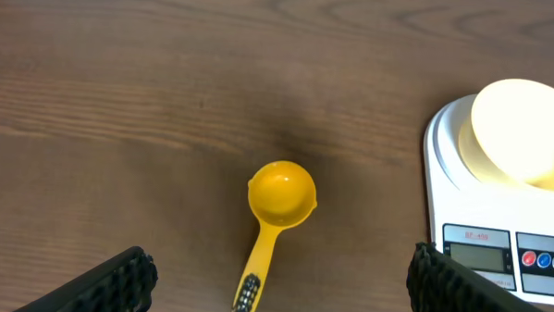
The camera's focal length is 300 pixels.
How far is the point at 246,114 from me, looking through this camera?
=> Roughly 36.5 centimetres
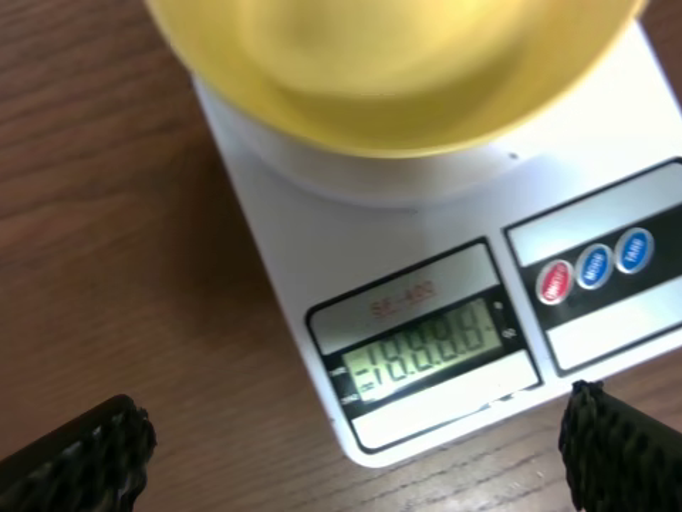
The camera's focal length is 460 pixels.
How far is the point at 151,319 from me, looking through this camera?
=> Roughly 18.3 centimetres
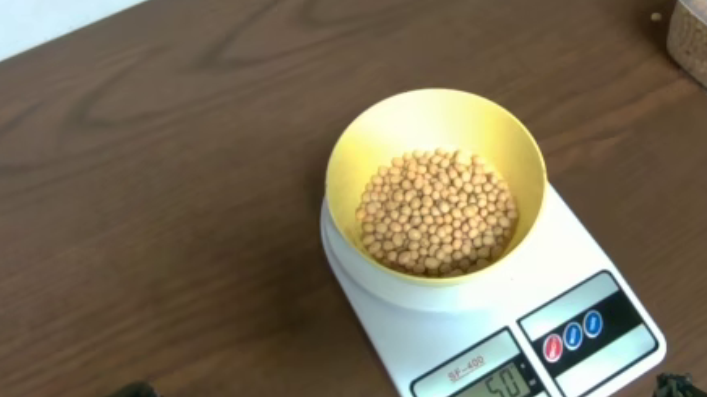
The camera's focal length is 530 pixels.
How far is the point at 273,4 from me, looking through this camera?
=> Roughly 49.2 centimetres
